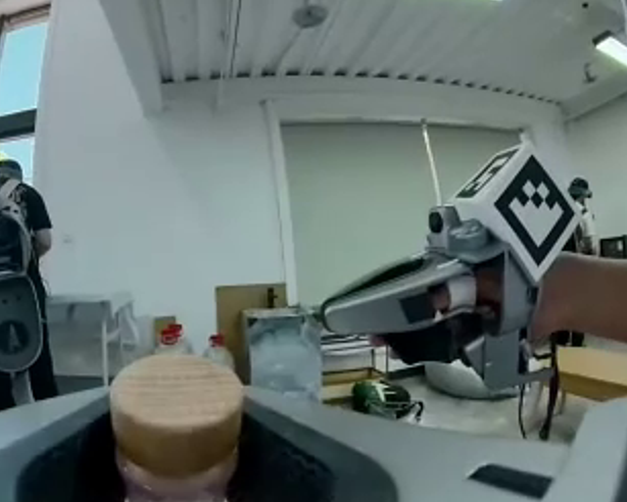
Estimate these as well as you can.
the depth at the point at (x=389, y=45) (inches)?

About 101 inches

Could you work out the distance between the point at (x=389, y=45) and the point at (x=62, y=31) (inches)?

About 130 inches

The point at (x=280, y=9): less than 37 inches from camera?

Nope

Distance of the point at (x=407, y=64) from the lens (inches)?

About 115 inches

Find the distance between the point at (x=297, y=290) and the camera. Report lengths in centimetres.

About 274 centimetres

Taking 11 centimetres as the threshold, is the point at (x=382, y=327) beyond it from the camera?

Yep

